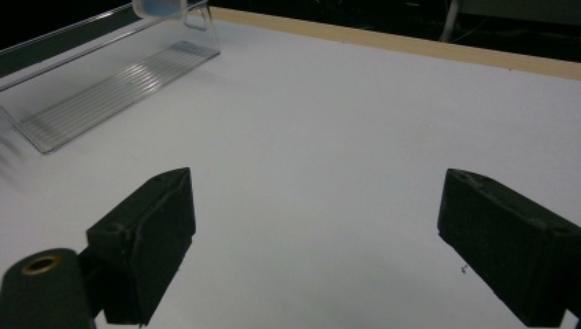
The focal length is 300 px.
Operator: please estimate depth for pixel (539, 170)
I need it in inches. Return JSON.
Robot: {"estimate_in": 8.9}
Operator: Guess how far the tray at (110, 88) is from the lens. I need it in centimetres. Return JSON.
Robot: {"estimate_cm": 37.5}
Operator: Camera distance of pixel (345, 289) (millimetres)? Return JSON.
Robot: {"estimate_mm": 178}
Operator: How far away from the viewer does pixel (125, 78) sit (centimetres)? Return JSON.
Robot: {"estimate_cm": 39.1}
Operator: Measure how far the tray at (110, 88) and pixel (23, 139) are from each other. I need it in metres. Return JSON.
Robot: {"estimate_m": 0.107}
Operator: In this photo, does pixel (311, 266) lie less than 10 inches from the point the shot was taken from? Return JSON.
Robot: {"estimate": true}
